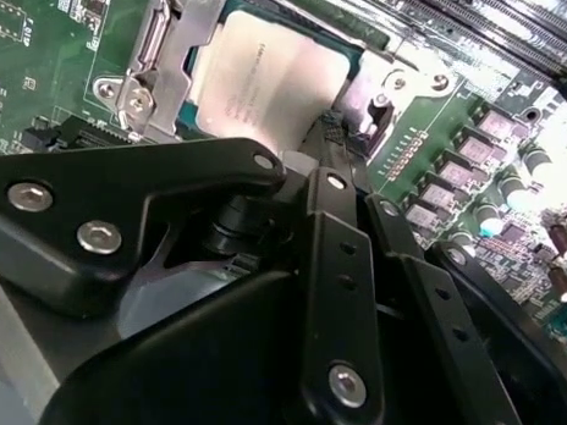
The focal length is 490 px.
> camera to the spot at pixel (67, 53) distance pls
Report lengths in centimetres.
15.6 cm.
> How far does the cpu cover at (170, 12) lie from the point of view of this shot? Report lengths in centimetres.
13.9 cm.
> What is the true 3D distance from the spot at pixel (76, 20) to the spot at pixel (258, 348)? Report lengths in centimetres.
12.7 cm.
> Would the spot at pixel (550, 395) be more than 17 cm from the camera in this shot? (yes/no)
No.
